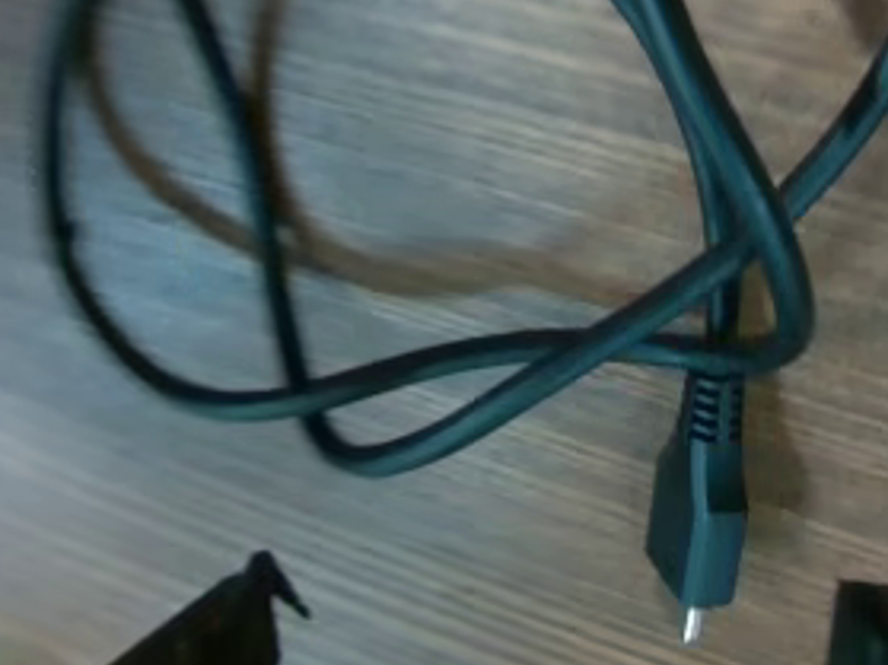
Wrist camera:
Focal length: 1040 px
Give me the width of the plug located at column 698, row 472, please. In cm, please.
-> 1.7 centimeters.
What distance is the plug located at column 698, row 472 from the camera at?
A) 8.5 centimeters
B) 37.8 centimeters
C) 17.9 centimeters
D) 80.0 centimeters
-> C
